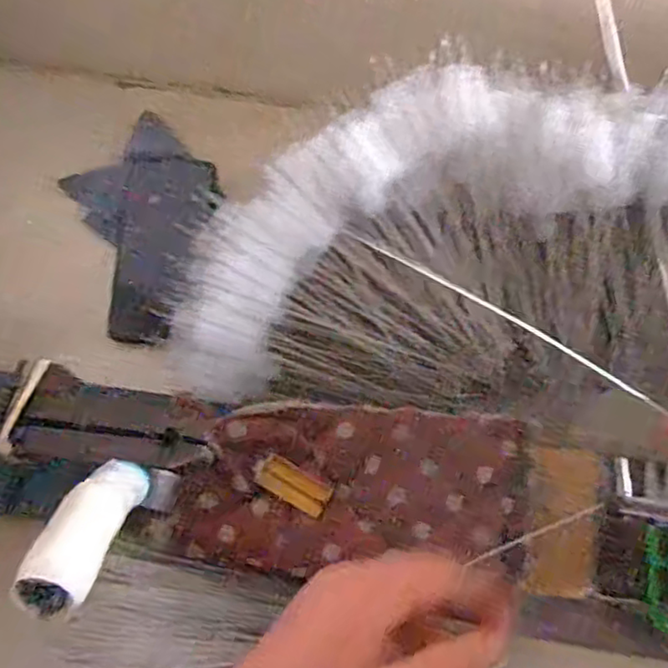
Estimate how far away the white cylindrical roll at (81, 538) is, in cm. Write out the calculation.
Opposite edges: (124, 461), (34, 614)
Actual span ≈ 7.6 cm
Apparent span = √((124 − 34)² + (614 − 461)²) = 178 px
Focal length ≈ 640 px
Distance = focal length × actual span / apparent span = 640 × 7.6 / 178 = 27.3 cm
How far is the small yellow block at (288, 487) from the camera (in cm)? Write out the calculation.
Opposite edges: (256, 464), (326, 506)
Actual span ≈ 5.6 cm
Apparent span = √((326 − 256)² + (506 − 464)²) = 82 px
Distance = focal length × actual span / apparent span = 640 × 5.6 / 82 = 43.7 cm
